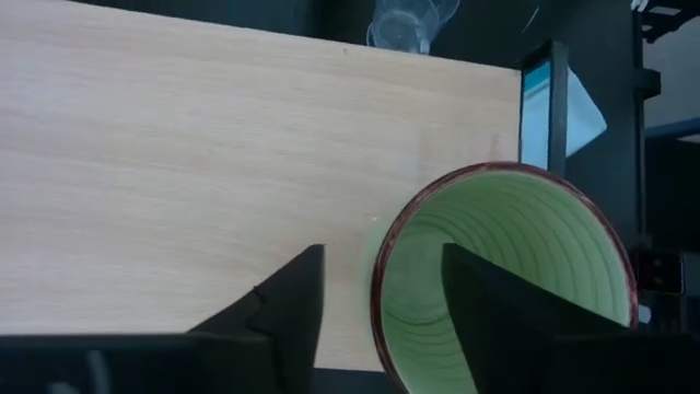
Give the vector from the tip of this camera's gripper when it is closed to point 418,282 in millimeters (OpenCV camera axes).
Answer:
(26, 27, 87)

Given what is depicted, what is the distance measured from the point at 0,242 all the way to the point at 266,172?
141mm

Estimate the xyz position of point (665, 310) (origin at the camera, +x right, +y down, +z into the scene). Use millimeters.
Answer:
(330, 116, 370)

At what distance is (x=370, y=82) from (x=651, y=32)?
0.69m

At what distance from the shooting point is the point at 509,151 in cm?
22.5

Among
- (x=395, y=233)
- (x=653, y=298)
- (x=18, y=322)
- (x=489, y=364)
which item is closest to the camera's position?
(x=489, y=364)

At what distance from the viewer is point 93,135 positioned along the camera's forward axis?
0.643 feet

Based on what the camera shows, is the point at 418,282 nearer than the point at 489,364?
No

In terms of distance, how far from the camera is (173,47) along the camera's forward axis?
0.682 feet

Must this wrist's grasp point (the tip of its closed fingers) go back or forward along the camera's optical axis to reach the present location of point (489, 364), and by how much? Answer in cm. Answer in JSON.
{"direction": "back", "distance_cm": 3.4}

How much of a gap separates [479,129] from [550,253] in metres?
0.12

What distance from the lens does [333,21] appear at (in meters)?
0.39

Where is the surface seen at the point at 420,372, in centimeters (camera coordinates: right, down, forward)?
(2.4, 6.0, 12.4)

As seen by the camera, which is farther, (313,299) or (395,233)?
(395,233)

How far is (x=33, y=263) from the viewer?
18.4cm

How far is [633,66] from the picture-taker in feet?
1.39

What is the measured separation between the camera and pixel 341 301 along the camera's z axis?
21.3cm

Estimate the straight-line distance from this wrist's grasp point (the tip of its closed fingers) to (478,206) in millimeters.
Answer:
57

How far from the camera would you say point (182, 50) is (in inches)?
8.19

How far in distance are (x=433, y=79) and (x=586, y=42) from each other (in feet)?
1.05

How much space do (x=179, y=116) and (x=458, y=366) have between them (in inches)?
7.58

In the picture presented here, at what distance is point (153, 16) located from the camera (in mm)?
209

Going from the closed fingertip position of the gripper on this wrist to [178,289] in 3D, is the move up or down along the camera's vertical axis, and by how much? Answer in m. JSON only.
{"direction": "down", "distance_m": 0.029}

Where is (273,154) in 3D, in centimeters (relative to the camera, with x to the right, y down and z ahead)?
(-4.6, -2.7, 20.7)

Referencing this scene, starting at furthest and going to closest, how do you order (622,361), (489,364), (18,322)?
(18,322) > (489,364) > (622,361)

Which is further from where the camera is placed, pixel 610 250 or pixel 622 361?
pixel 610 250

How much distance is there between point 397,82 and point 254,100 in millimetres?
89
